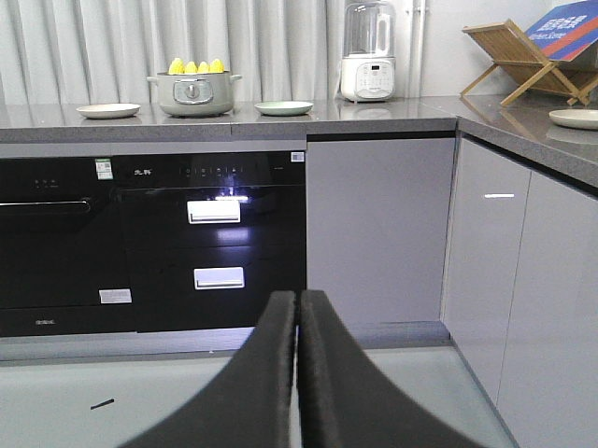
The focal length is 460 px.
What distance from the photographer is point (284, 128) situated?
139.3 cm

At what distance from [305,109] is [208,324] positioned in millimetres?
807

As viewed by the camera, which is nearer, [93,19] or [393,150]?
[393,150]

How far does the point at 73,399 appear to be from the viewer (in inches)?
57.64

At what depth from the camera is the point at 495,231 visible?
119.7cm

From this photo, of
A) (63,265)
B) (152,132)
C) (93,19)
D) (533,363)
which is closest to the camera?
(533,363)

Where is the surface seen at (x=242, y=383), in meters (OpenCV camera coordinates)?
(-0.009, 0.028, 0.076)

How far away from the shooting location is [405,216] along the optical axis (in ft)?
4.956

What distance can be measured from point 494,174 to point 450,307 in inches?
21.54

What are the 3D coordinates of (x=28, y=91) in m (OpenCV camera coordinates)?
(-1.123, -0.497, 1.946)

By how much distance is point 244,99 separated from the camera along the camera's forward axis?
1988 millimetres

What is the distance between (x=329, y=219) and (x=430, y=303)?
0.482 meters

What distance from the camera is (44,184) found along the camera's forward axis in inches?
56.11

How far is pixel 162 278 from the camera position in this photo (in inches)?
61.13

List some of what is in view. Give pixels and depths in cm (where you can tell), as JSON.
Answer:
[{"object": "table", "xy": [392, 115]}, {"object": "curtain", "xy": [280, 47], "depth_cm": 189.6}, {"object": "grey-green pot", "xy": [193, 95], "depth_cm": 143.9}]

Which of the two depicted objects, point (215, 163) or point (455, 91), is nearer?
point (215, 163)

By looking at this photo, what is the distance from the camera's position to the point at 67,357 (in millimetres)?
1642

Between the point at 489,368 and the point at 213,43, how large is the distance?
60.33 inches
